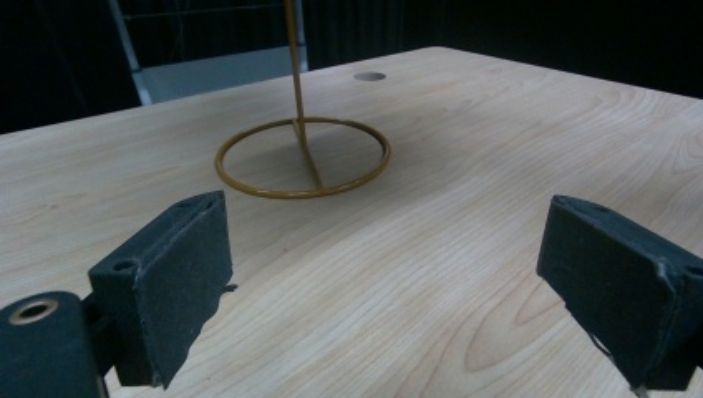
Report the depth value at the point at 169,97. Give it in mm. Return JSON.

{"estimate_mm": 1548}

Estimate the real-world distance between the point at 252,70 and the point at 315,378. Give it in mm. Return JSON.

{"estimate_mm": 1763}

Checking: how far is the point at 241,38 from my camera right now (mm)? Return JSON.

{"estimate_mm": 1862}

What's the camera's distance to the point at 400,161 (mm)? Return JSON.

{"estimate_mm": 317}

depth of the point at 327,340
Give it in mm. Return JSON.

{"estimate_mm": 167}

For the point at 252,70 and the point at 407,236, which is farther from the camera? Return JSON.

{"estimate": "point at 252,70"}

